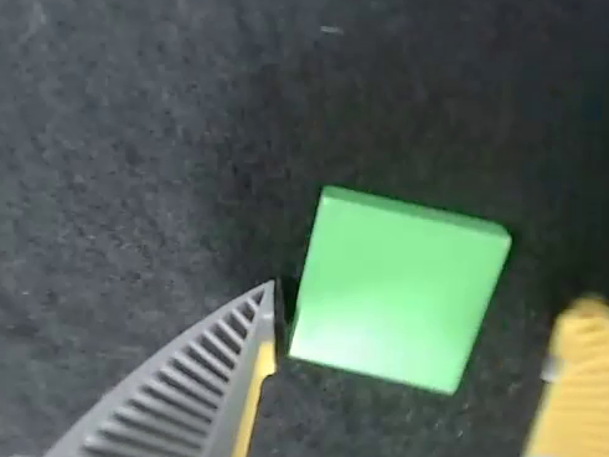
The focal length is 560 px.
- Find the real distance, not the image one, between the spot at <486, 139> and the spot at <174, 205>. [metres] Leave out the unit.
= 0.061
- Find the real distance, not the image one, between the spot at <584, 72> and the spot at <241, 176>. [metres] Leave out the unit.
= 0.063
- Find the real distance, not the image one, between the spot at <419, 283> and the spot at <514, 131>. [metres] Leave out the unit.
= 0.031
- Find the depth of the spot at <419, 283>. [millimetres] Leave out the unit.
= 102
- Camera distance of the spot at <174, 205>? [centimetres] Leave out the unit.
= 11.3
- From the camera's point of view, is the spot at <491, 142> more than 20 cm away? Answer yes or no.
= No
